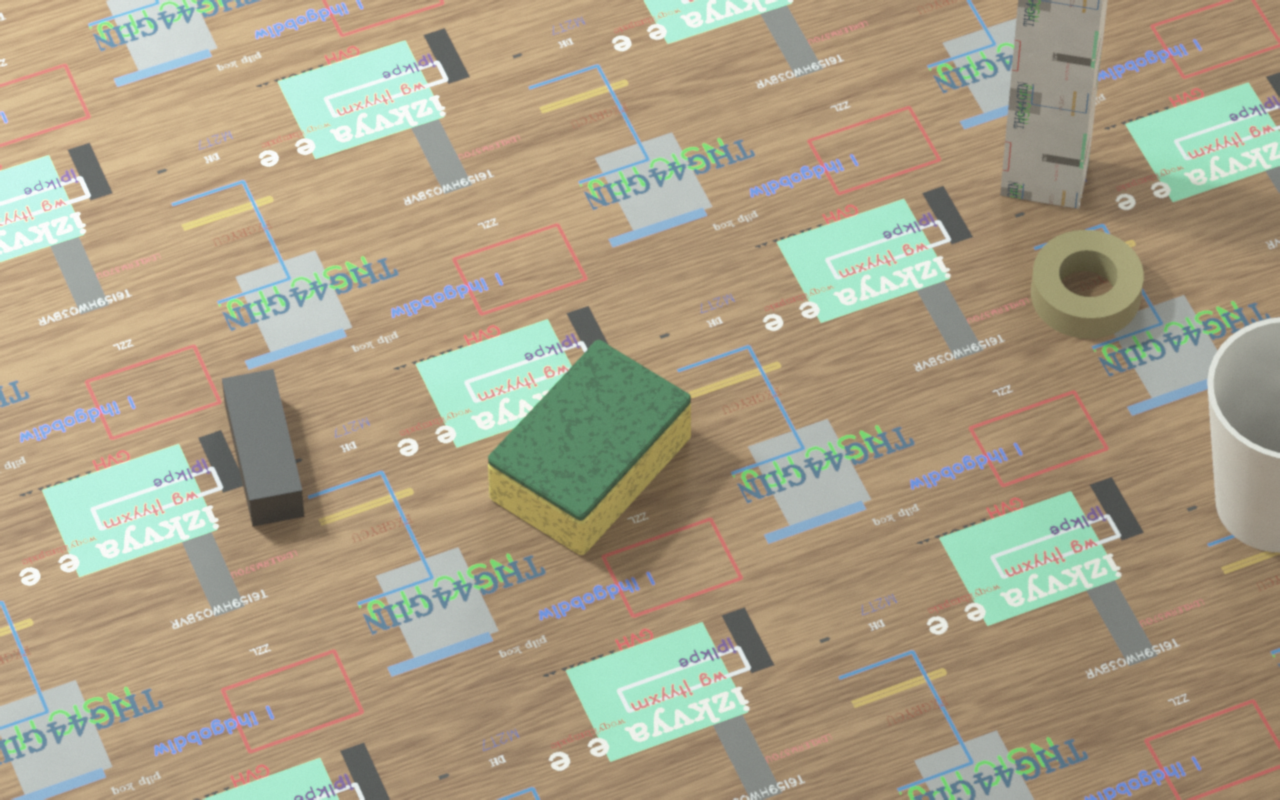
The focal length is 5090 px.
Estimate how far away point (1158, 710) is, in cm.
262.5
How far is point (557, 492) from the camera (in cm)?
265.7
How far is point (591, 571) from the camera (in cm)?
267.5
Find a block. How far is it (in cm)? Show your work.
Location: (263, 447)
Edges: (236, 453), (290, 441)
Apparent span = √((290 - 236)² + (453 - 441)²) = 55 px
Actual span ≈ 2.9 cm
Distance from the camera = focal length × actual span / apparent span = 5090 × 2.9 / 55 = 268.4 cm
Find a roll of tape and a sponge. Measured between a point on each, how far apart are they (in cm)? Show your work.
Roll of tape: at (1081, 309), depth ≈ 275.1 cm
Sponge: at (589, 447), depth ≈ 267.4 cm
Gap in the image plane ≈ 27.5 cm
Depth gap = 275.1 - 267.4 = 7.7 cm
Total distance = √(gap in the image plane² + depth gap²) = √(27.5² + 7.7²) = 28.6 cm
